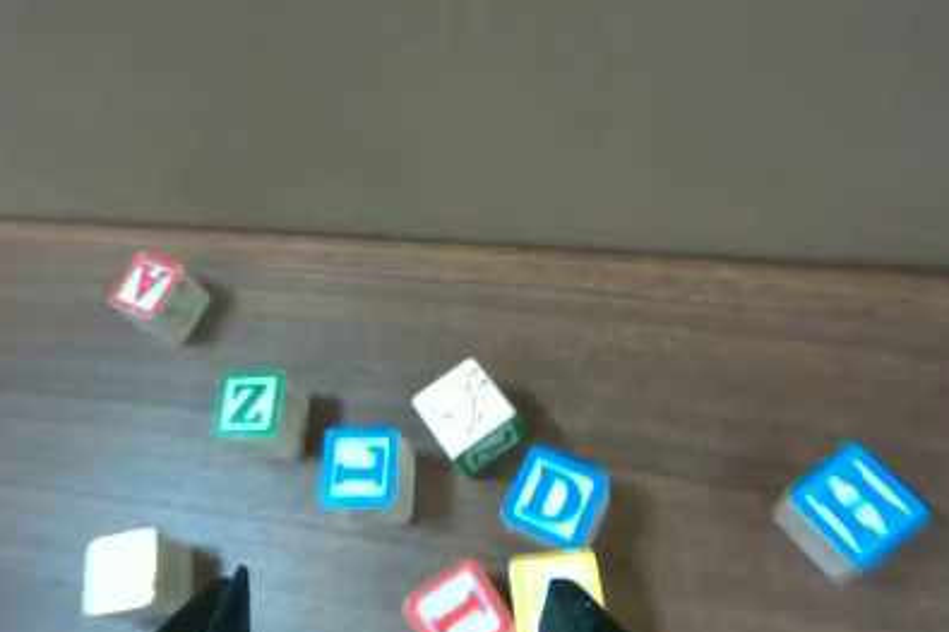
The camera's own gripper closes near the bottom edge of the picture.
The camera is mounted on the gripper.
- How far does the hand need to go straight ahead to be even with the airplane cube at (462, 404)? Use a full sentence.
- Moving straight along its axis, the tool tip reaches the level of the airplane cube at (462, 404) after 7.4 inches.
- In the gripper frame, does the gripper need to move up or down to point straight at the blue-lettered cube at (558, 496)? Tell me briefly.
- Move down.
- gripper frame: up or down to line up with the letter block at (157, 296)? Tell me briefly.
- You'd move down.
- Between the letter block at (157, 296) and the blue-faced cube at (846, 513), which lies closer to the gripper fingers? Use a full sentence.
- Of the letter block at (157, 296) and the blue-faced cube at (846, 513), the one the claw is nearest to is the blue-faced cube.
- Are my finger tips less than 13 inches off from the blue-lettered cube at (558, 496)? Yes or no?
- Yes
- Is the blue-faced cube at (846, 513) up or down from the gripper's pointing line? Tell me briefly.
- It's down in the gripper's frame.
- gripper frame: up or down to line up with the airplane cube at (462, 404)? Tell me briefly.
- Go down.
